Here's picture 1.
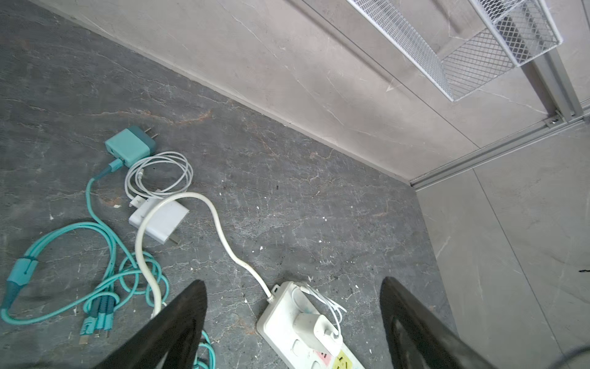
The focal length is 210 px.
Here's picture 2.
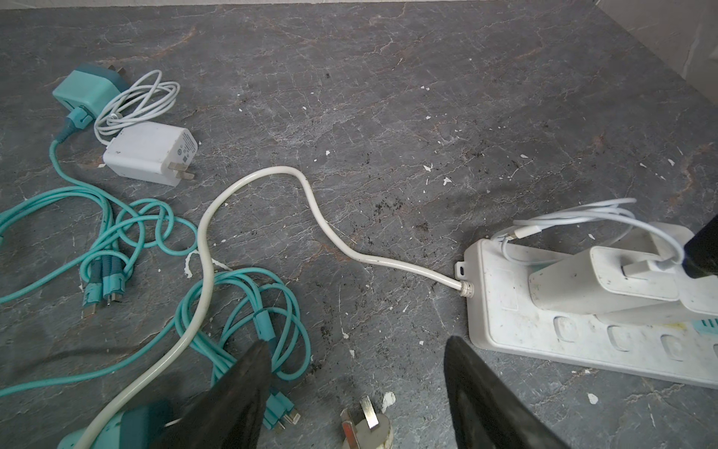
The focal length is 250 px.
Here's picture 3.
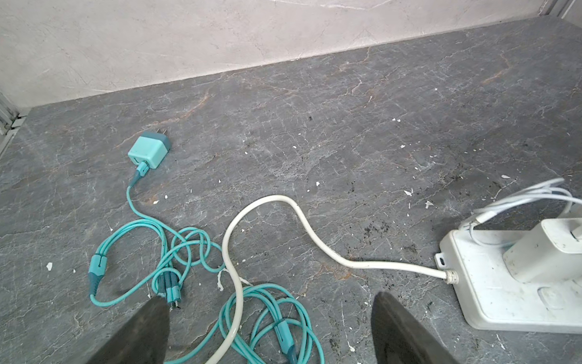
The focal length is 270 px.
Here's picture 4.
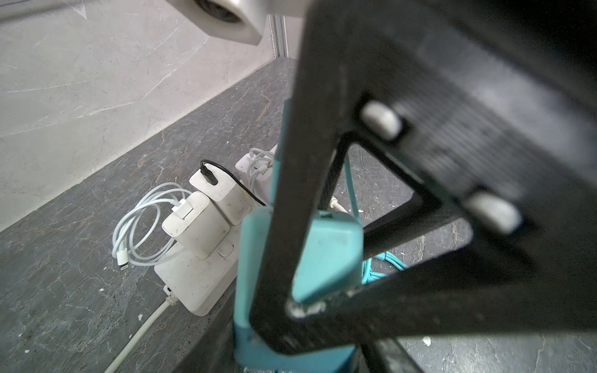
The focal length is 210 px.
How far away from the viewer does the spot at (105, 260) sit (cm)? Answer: about 28.0cm
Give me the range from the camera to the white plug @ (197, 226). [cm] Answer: about 21.1cm
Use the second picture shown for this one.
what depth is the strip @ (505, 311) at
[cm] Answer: about 19.0cm
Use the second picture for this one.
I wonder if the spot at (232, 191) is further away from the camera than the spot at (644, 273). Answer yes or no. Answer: yes
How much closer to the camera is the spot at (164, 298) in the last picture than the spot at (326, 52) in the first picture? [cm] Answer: 16.8cm
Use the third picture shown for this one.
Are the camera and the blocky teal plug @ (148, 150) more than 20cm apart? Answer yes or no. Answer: yes
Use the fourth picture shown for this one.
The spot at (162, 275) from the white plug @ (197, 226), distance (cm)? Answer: about 7.6cm
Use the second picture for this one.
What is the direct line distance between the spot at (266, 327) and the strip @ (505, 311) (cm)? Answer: about 17.8cm
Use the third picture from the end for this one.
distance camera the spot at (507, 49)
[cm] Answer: about 40.8cm
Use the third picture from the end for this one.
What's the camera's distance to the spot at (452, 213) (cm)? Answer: about 25.6cm
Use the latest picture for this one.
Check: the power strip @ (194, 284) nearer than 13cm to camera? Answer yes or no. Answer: no
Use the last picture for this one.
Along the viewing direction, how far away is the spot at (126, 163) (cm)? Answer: about 40.3cm
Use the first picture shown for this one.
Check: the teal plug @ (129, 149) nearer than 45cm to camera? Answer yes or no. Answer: yes
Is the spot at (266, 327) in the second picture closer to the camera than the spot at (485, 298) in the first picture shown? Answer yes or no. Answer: yes
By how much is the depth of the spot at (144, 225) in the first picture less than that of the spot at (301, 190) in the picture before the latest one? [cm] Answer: 9.4cm
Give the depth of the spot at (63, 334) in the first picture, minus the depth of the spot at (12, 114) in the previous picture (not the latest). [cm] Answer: -27.1cm
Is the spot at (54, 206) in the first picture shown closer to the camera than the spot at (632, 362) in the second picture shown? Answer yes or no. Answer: no
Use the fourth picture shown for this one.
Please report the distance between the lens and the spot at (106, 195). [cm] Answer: about 35.4cm
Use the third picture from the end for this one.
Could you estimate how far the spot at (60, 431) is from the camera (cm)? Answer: about 15.6cm
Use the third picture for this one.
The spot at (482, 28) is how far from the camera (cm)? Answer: about 58.5cm
